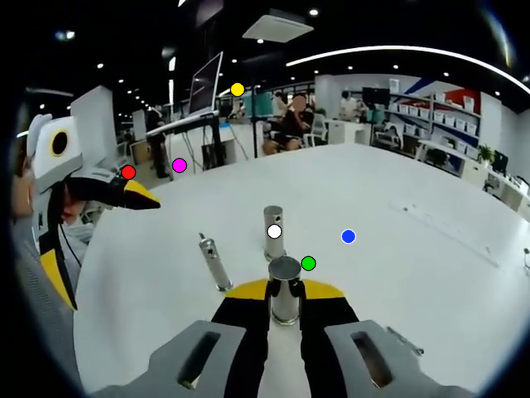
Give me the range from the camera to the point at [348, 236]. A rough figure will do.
22 centimetres.
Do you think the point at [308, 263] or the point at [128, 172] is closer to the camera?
The point at [308, 263].
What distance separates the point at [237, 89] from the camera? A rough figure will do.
402 centimetres.
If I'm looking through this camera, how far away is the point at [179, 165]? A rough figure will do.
165 centimetres.
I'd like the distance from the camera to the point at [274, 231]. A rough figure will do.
17 centimetres.
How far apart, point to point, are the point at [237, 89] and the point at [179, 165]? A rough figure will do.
360 centimetres.
